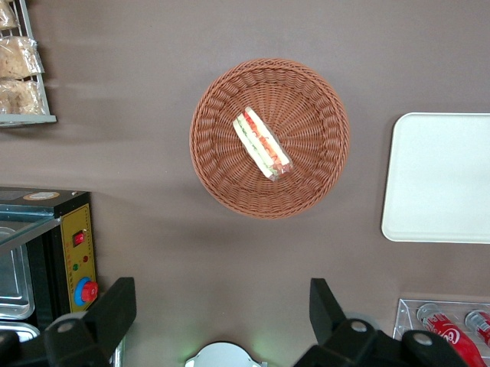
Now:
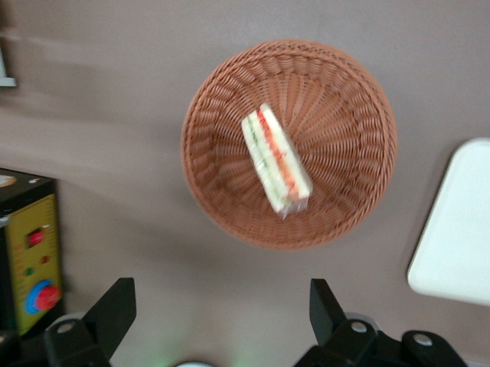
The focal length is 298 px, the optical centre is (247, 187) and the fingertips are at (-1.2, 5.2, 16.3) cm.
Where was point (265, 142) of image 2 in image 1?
[252, 132]
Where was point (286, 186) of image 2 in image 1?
[272, 159]
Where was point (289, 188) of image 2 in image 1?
[273, 159]
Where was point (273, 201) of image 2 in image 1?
[264, 170]
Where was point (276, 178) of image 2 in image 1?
[264, 155]
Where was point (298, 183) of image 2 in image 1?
[280, 154]
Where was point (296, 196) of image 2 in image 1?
[280, 164]
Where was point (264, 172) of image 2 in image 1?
[254, 153]
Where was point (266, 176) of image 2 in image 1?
[256, 155]
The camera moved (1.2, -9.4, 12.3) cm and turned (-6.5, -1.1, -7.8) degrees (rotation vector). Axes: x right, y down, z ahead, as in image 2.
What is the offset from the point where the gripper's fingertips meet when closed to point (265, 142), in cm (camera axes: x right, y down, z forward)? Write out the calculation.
Same point in image 1: (252, 132)
Lens distortion: small
With the camera's turn undone = (252, 132) rotated by (6.5, 1.1, 7.8) degrees = (268, 98)
Disparity in y = 98 − 142 = -44 px
Pixels from centre = 98 − 187 = -89 px
Depth = (focal length × move down − pixels from centre × move ahead) ÷ disparity = (298 × (-9.4) − (-89) × 12.3) ÷ (-44) = (-2801.2 − (-1094.7)) ÷ (-44) = -1706.5 ÷ (-44) = 38.8 cm
Right of the camera = (x − centre x) × depth ÷ focal length = (265 − 247) × 38.8 ÷ 298 = 2.3 cm
Down from the camera = (y − centre y) × depth ÷ focal length = (142 − 187) × 38.8 ÷ 298 = -5.9 cm
Offset = (right, down, depth) − fingertips = (2.3, -5.9, 38.8) − (-1.2, 5.2, 16.3) = (3.5, -11.1, 22.5) cm
Between the fingers? no
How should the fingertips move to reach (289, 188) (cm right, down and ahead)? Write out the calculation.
Same point in image 1: (273, 159)
Lens distortion: small
With the camera's turn undone = (273, 159) rotated by (6.5, 1.1, 7.8) degrees = (285, 129)
Disparity in y = 129 − 188 = -59 px
Pixels from centre = 129 − 187 = -58 px
Depth = (focal length × move down − pixels from centre × move ahead) ÷ disparity = (298 × (-9.4) − (-58) × 12.3) ÷ (-59) = (-2801.2 − (-713.4)) ÷ (-59) = -2087.8 ÷ (-59) = 35.4 cm
Right of the camera = (x − centre x) × depth ÷ focal length = (289 − 247) × 35.4 ÷ 298 = 5.0 cm
Down from the camera = (y − centre y) × depth ÷ focal length = (188 − 187) × 35.4 ÷ 298 = 0.1 cm
Offset = (right, down, depth) − fingertips = (5.0, 0.1, 35.4) − (-1.2, 5.2, 16.3) = (6.2, -5.1, 19.1) cm
Between the fingers? no
